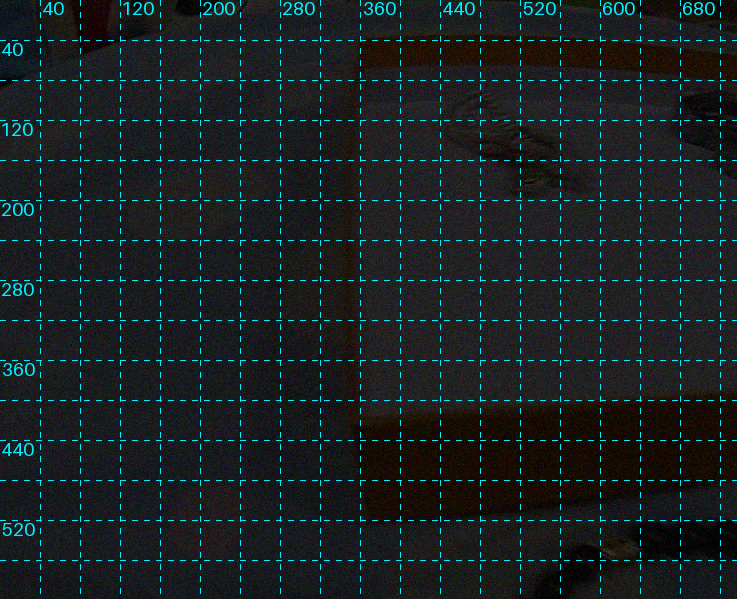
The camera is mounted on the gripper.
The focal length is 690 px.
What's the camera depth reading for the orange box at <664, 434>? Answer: 4.7 inches, roughly.
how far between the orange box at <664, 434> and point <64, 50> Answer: Just about 16.3 inches.
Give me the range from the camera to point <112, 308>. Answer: The depth is 7.8 inches.
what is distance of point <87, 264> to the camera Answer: Around 8.5 inches.
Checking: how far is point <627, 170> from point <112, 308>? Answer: About 7.2 inches apart.
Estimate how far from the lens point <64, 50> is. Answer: It's 15.3 inches away.
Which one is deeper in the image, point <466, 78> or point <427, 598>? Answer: Point <466, 78> is the more distant one.
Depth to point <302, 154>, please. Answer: About 10.1 inches from the camera.
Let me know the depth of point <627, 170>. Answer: It's 9.4 inches away.
